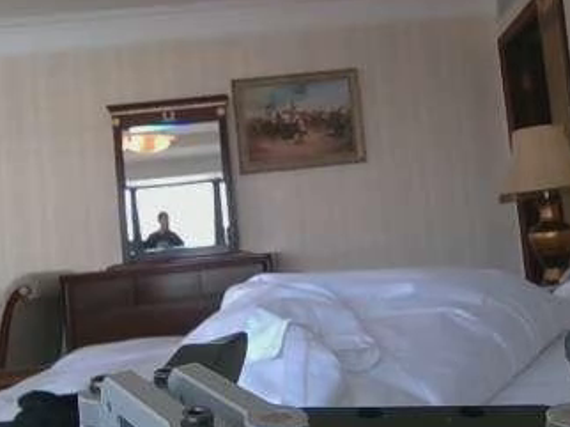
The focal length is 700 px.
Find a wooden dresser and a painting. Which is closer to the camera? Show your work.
Wooden dresser: at (137, 300), depth ≈ 387.8 cm
Painting: at (298, 119), depth ≈ 449.8 cm
Compare the depths: 387.8 < 449.8
Answer: wooden dresser
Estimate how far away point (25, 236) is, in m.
4.335
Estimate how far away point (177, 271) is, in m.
3.907
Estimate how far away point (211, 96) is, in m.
4.412
